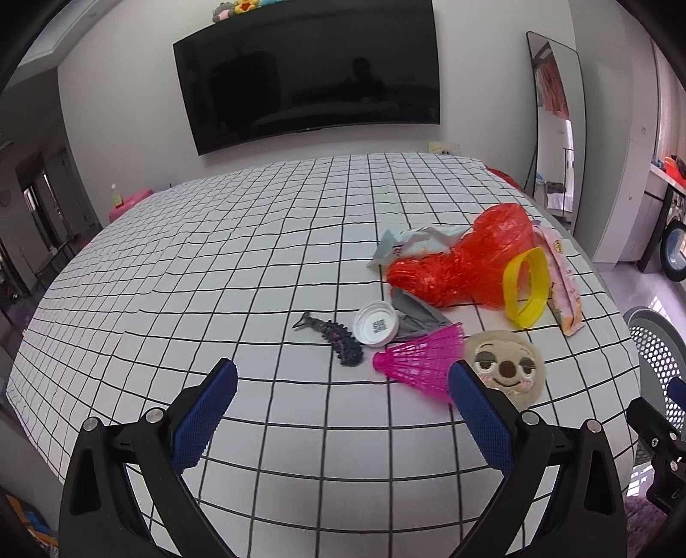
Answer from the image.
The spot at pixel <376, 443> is 0 mm above the work surface.
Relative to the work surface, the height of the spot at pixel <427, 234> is 48 mm.
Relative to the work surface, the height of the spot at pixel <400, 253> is 41 mm.
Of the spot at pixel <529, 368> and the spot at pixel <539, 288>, the spot at pixel <529, 368> is higher.
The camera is 189 mm above the work surface.
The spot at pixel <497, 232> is 72 mm above the work surface.
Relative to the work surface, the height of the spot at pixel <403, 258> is 35 mm.
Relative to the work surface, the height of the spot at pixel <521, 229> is 78 mm.
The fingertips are 75 mm off the work surface.
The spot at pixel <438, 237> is 46 mm above the work surface.
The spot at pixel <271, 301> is 0 mm above the work surface.
